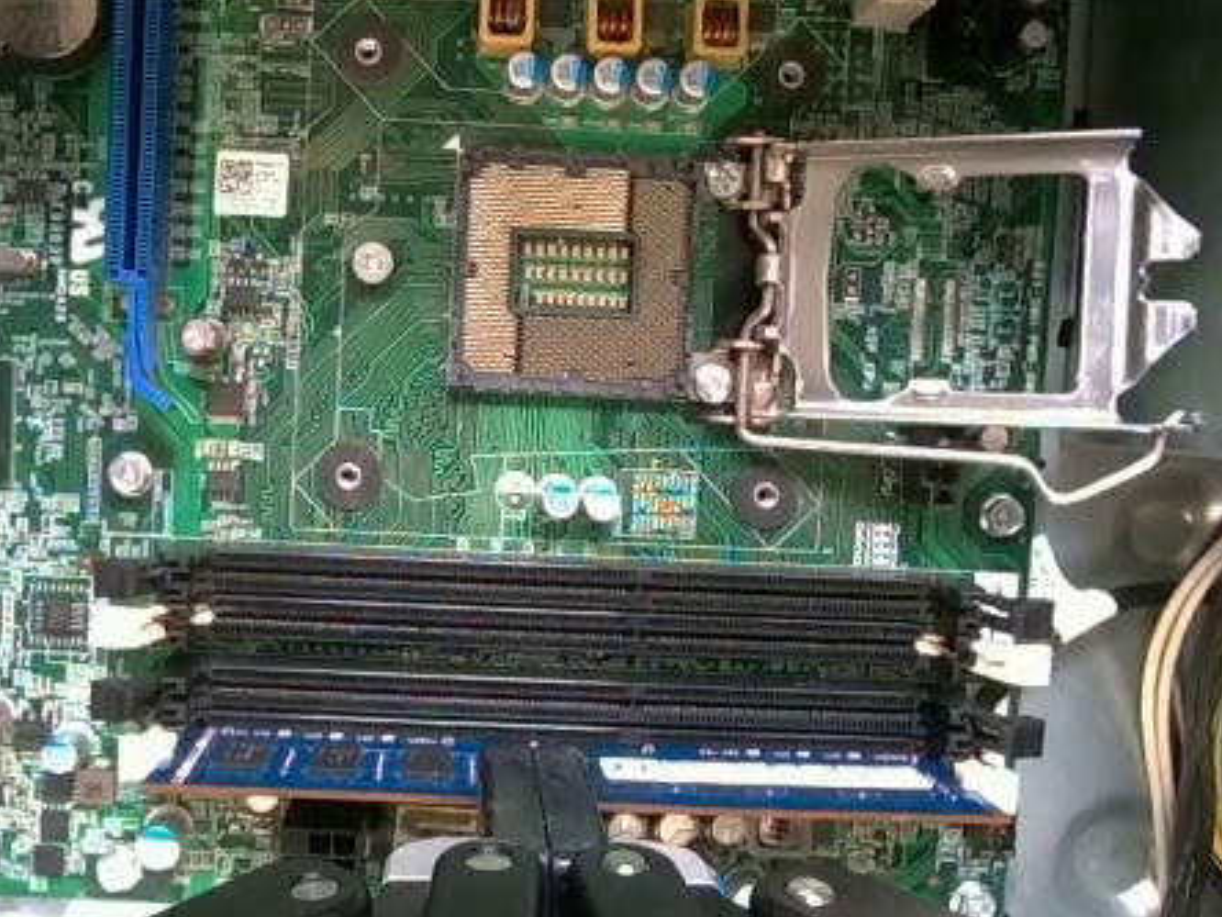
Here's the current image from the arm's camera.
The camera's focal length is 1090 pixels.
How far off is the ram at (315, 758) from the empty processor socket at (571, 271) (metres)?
0.096 m.
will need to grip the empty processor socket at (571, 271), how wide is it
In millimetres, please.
39 mm.
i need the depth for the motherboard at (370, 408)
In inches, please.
7.7 in.
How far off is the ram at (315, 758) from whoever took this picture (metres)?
0.185 m.
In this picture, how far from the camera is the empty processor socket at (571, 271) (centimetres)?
19.3 cm.
